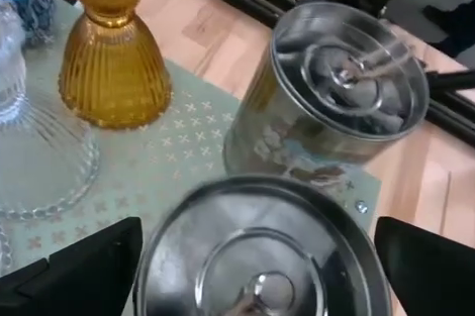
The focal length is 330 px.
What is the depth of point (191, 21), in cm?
47.5
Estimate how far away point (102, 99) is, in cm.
20.1
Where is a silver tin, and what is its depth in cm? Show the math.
Pixel: (317, 120)
Edge pixels: (256, 74), (398, 138)
Size in pixels = √((398 − 256)² + (138 − 74)²) = 156 px
Actual size ≈ 7.0 cm
Distance = focal length × actual size / size in pixels = 330 × 7.0 / 156 = 14.8 cm
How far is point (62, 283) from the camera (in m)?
0.065
